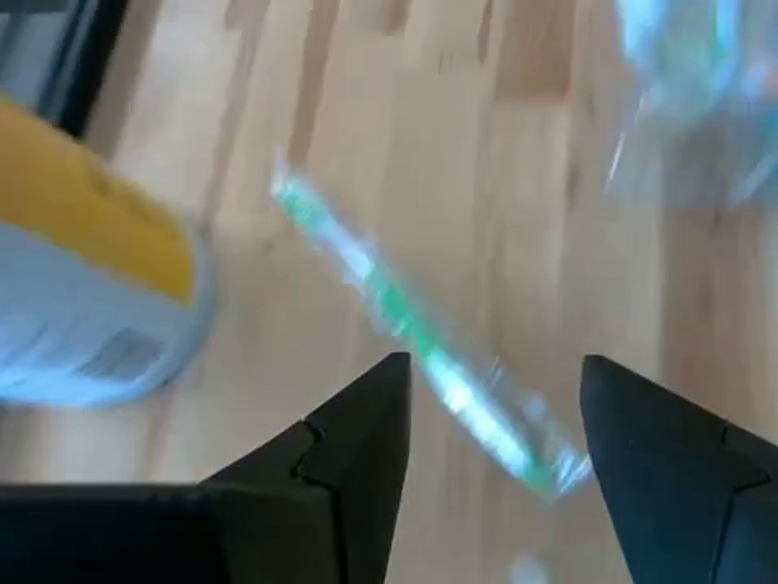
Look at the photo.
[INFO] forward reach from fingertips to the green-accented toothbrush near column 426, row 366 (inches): 4.4
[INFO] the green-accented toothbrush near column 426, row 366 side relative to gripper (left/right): left
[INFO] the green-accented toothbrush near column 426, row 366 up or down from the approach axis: down
